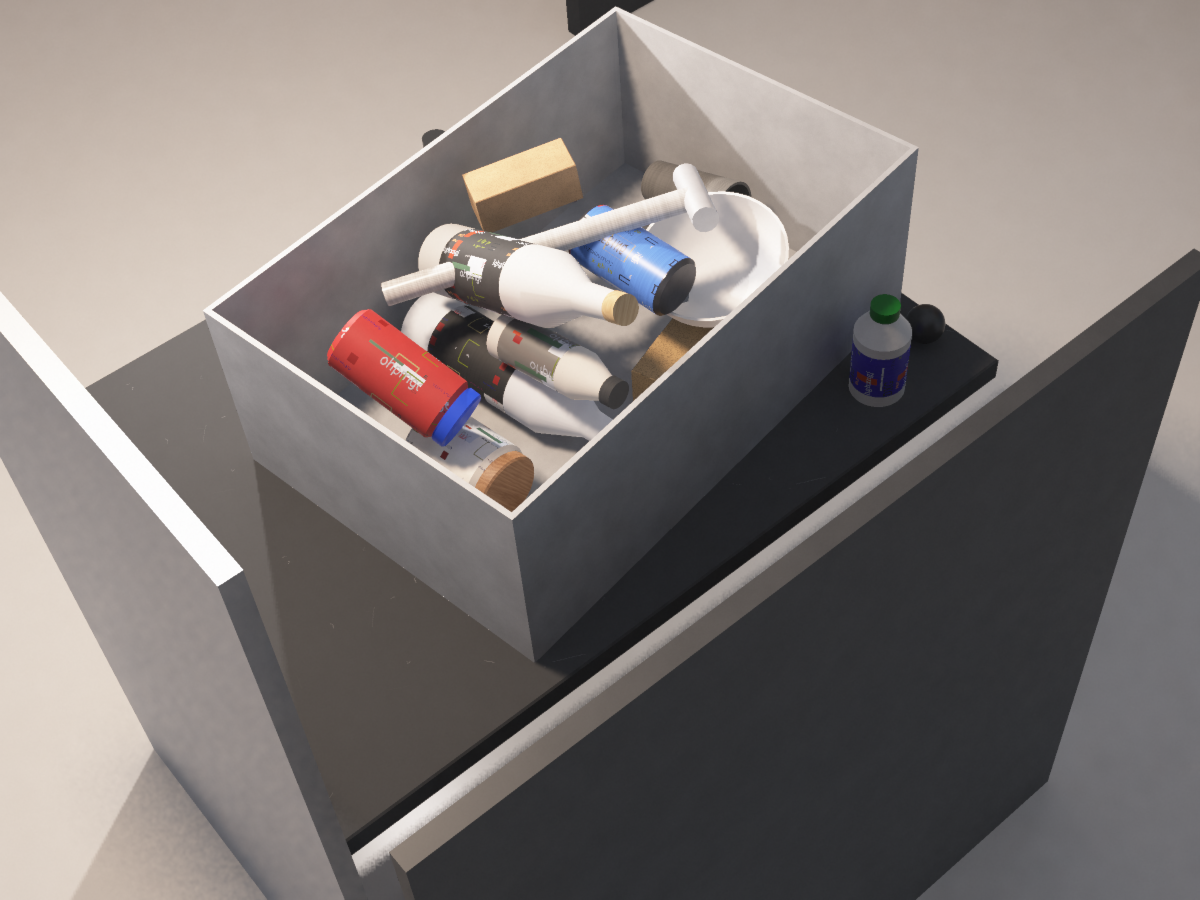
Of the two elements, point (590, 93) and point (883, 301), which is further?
point (590, 93)

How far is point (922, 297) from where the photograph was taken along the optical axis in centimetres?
275.3

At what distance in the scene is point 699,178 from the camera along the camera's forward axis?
5.437ft

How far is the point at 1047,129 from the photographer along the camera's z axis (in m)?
3.011

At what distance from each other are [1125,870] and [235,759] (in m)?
1.168

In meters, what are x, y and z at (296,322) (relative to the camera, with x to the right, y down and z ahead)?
(-0.306, -0.129, 1.651)

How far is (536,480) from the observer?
167.0 centimetres

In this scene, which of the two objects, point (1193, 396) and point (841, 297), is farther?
point (1193, 396)

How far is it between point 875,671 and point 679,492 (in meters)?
0.260

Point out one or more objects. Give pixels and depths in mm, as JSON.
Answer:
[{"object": "box", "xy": [523, 186], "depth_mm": 1669}, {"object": "ball", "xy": [926, 323], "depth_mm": 1734}]

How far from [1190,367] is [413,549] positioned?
155.9cm

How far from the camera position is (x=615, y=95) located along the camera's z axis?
1.895 meters

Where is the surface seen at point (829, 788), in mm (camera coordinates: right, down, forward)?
(223, 330, 1594)

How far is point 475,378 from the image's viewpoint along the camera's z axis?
1696mm

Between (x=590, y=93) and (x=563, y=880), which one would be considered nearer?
(x=563, y=880)

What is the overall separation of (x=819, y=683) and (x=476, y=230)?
1.925ft

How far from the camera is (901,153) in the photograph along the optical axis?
5.421 feet

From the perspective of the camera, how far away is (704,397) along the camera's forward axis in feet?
5.042
